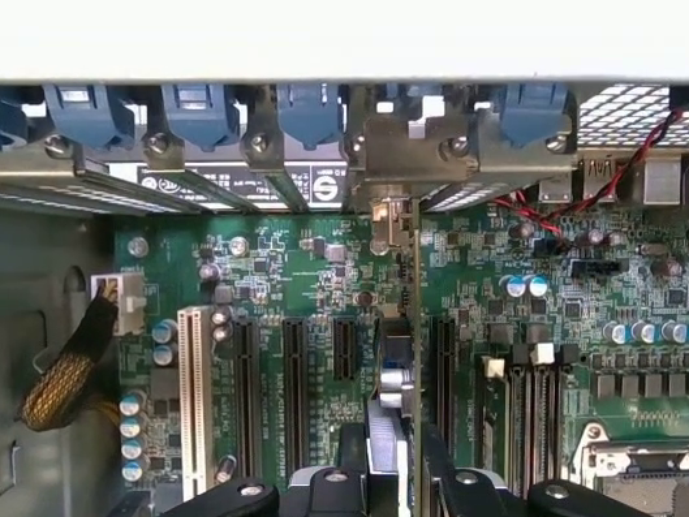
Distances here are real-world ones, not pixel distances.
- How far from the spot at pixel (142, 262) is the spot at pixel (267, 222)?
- ~55 mm
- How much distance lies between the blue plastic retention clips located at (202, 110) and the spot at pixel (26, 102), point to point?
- ~37 mm
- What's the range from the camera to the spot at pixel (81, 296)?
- ~201 mm
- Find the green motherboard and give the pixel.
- (586, 289)
